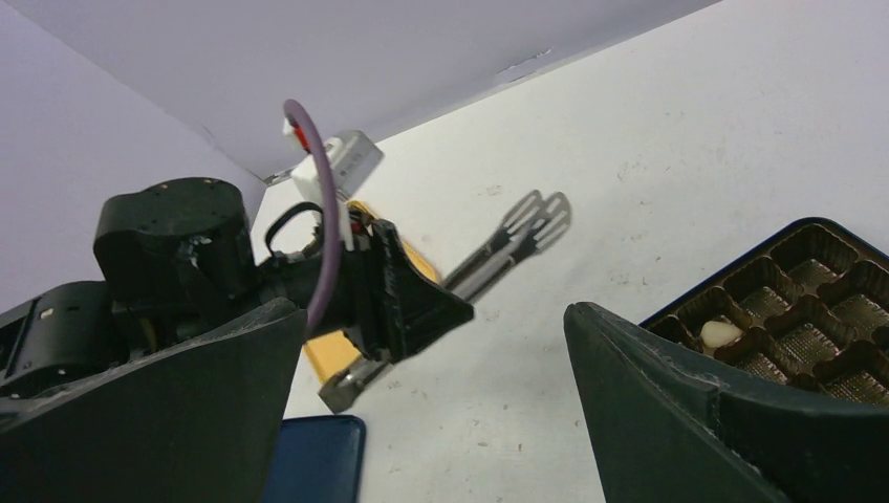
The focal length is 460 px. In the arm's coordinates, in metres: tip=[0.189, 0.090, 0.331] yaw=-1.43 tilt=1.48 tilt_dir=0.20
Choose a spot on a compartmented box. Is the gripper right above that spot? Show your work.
Compartmented box: pixel (801, 292)
Spot straight below the gripper: (649, 456)
Gap right in the picture ≈ 0.148 m
Gap up in the picture ≈ 0.103 m
Picture right, in the arm's axes = (cos(yaw), sin(yaw)) = (cos(-1.43), sin(-1.43)) = (0.140, -0.990)
Picture up, in the arm's axes = (-sin(yaw), cos(yaw)) = (0.990, 0.140)
Move = gap right × picture right + gap up × picture up = 0.148 × (0.140, -0.990) + 0.103 × (0.990, 0.140) = (0.123, -0.132) m
Goal = tip + move = (0.189, 0.090) + (0.123, -0.132) = (0.312, -0.042) m
Length of the move = √(0.123² + (-0.132)²) = 0.180 m
Lined up (within 0.02 m)? 0.180 ≥ 0.02, so no
